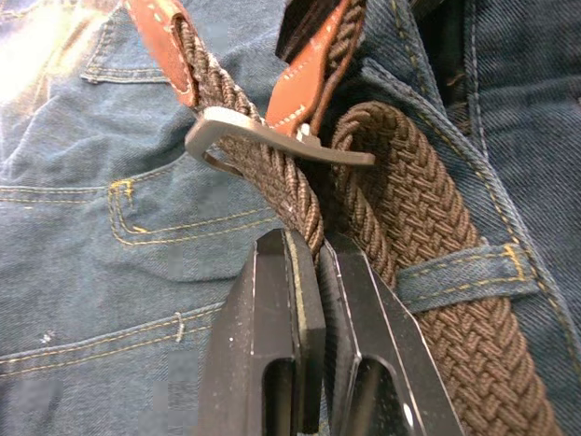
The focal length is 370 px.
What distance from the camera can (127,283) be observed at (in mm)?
175

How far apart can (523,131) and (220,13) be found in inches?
7.13

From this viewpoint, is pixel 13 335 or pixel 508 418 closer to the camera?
pixel 508 418

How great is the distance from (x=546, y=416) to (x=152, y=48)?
12.5 cm

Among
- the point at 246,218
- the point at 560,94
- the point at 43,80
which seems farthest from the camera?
the point at 43,80

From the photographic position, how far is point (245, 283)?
0.068m

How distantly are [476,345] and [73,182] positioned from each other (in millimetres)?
221

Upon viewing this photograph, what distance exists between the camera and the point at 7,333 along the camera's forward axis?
19.7 cm

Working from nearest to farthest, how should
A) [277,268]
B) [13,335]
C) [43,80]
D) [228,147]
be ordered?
[277,268] < [228,147] < [13,335] < [43,80]

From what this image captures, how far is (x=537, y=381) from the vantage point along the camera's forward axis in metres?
0.077

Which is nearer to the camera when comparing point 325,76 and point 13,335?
point 325,76

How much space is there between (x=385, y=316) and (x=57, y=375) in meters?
0.186

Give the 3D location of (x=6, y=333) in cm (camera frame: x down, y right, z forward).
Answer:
(6.3, -15.5, 19.7)

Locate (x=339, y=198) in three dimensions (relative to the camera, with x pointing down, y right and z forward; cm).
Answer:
(-0.5, 1.2, 9.2)

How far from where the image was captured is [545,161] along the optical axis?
0.116 m

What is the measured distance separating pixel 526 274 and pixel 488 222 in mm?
17

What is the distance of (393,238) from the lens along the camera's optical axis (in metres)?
0.098

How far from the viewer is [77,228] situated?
0.661 ft

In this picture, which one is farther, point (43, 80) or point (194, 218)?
point (43, 80)

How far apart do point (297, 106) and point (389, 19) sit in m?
0.047

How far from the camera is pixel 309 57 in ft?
0.298

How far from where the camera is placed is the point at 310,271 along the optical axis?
0.234 ft

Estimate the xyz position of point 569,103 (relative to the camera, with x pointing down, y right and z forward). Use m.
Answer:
(-0.037, 0.091, 0.120)
